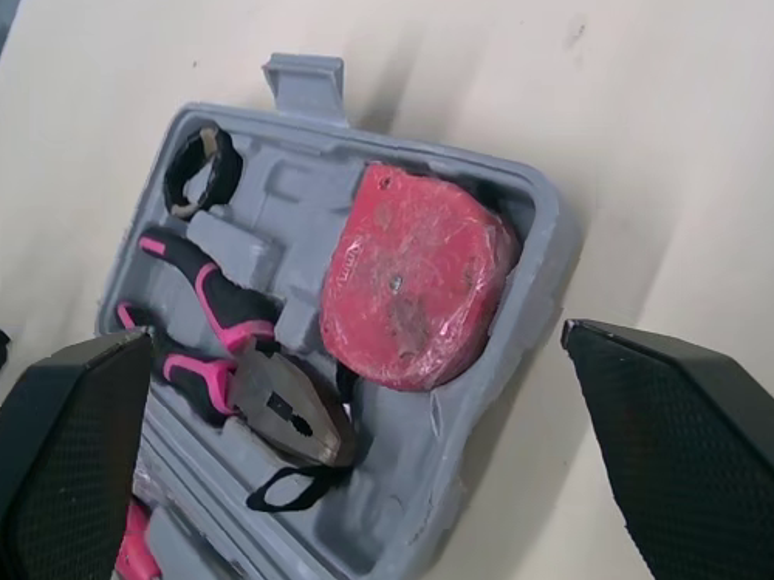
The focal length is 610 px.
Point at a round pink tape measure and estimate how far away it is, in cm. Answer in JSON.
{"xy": [412, 277], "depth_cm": 17.0}
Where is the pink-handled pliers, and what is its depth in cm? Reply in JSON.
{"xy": [285, 401], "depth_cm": 19.8}
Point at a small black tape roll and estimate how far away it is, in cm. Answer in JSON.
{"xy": [197, 167], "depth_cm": 28.3}
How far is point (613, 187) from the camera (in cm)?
15.7
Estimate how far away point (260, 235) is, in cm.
23.4
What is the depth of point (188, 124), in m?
0.286
